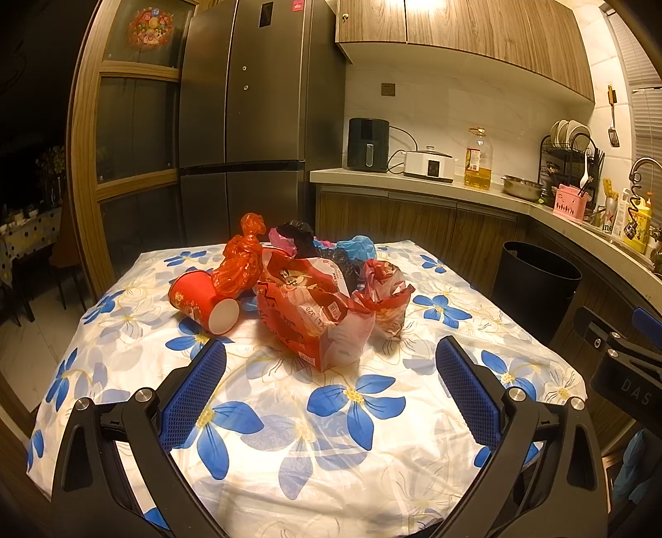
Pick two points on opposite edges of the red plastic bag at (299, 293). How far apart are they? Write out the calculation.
True size ≈ 15.9 cm
Endpoints: (263, 254), (359, 356)
Apparent size = √((359 - 263)² + (356 - 254)²) = 140 px
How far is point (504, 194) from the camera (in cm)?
110.0
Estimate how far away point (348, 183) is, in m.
1.017
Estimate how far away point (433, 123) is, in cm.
125.2
